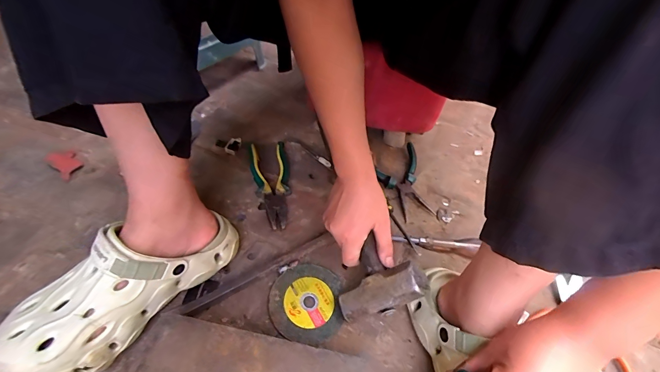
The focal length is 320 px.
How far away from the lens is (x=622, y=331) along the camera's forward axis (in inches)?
9.93

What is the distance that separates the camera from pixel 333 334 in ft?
1.33

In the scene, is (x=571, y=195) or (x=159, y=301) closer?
(x=571, y=195)

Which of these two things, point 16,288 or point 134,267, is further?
point 16,288

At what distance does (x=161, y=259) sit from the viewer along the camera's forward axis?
0.35 metres

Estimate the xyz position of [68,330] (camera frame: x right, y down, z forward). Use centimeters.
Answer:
(-25.4, 14.1, 31.0)

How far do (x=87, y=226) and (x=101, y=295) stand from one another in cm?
20.6

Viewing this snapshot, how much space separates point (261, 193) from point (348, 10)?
30.7cm

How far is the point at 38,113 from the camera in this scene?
0.929ft

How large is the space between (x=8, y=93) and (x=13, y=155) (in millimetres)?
234

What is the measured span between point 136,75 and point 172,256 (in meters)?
0.22

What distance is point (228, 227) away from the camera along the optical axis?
452 millimetres

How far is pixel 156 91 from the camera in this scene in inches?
9.90

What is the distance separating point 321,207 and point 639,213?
1.340ft

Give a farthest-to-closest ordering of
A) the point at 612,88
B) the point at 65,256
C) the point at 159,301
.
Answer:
1. the point at 65,256
2. the point at 159,301
3. the point at 612,88

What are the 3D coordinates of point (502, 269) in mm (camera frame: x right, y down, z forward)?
(161, 78, 298)

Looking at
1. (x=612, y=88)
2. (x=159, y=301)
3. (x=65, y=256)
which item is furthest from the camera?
(x=65, y=256)

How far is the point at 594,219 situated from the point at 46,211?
655mm

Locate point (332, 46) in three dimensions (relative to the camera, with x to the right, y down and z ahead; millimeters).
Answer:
(3, -149, 339)

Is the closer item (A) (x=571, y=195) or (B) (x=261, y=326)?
(A) (x=571, y=195)

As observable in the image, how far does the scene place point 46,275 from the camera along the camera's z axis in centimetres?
42.9

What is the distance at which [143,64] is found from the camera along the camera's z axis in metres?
0.24

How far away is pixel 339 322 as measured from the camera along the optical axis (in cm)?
41.7
